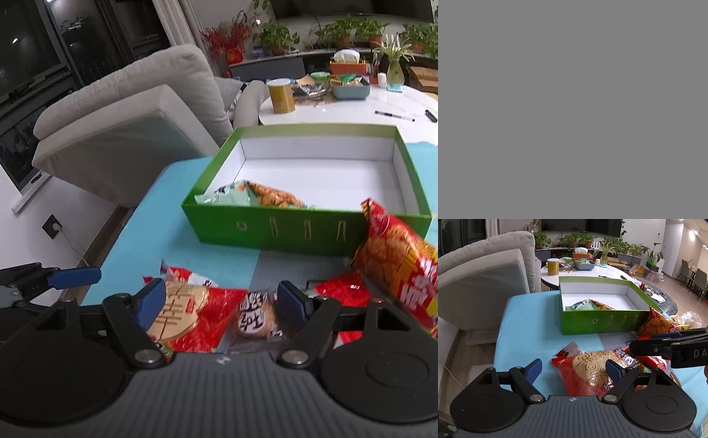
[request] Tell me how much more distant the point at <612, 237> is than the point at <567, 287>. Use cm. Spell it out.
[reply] one hundred fifty-eight centimetres
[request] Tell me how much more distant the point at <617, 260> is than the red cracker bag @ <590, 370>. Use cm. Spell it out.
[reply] one hundred ninety-three centimetres
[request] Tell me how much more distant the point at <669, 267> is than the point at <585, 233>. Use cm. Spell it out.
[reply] ninety-two centimetres
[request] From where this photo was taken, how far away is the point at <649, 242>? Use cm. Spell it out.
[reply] two hundred eight centimetres
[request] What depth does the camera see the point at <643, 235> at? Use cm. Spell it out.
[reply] one hundred ninety-six centimetres
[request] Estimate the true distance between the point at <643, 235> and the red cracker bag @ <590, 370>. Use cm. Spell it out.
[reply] three hundred thirty-six centimetres
